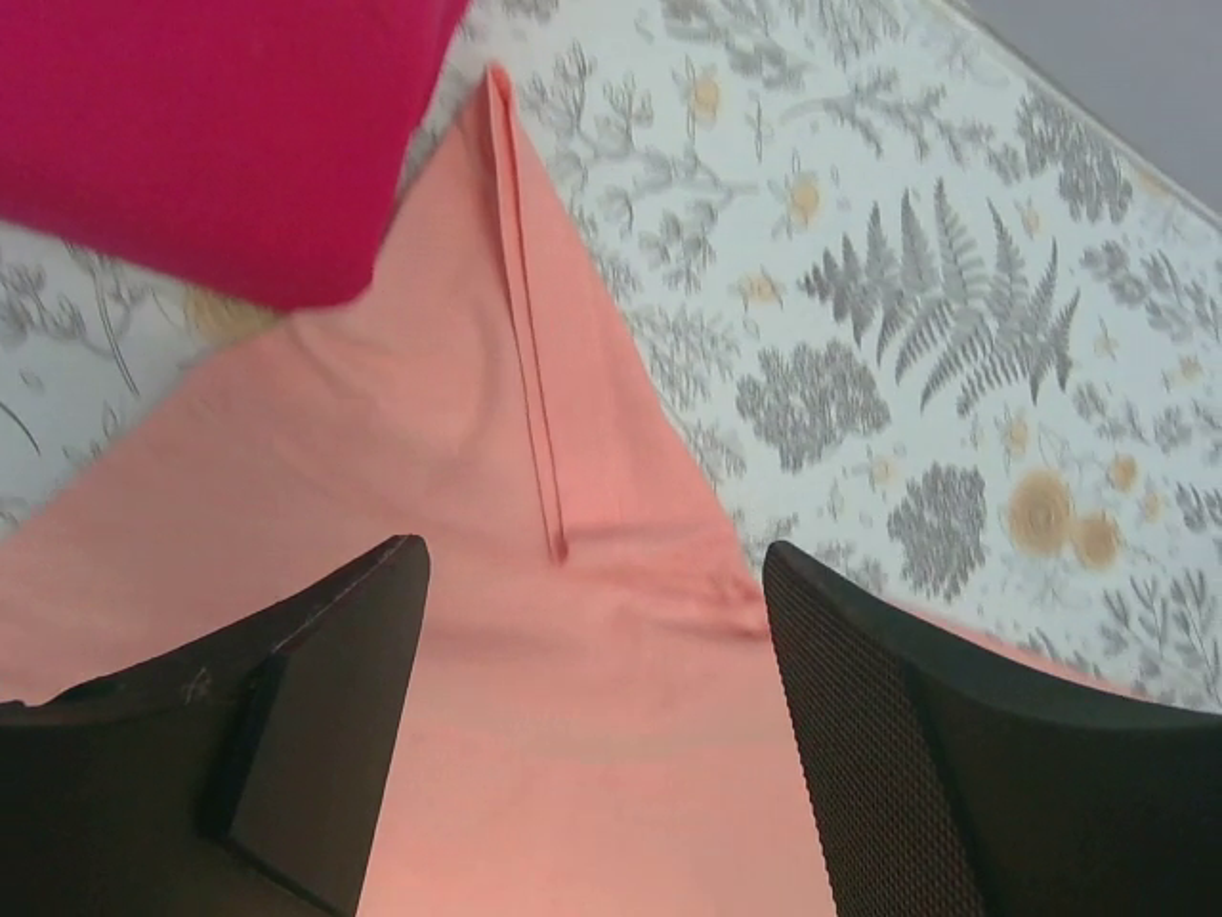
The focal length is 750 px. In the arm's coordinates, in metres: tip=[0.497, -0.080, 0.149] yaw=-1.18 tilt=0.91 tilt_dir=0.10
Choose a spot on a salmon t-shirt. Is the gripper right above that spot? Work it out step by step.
Salmon t-shirt: at (596, 765)
Going straight down, the gripper lands at: (468, 508)
Offset right in the image ≈ 0.051 m
Offset up in the image ≈ -0.102 m
Image right, in the arm's axes = (cos(yaw), sin(yaw)) = (cos(-1.18), sin(-1.18)) = (0.381, -0.925)
Image up, in the arm's axes = (-sin(yaw), cos(yaw)) = (0.925, 0.381)
Move = offset right × image right + offset up × image up = 0.051 × (0.381, -0.925) + (-0.102) × (0.925, 0.381) = (-0.075, -0.086) m
Target = tip + move = (0.497, -0.080) + (-0.075, -0.086) = (0.422, -0.166) m
Length of the move = √((-0.075)² + (-0.086)²) = 0.114 m
Lined up (within 0.02 m)? 0.114 ≥ 0.02, so no
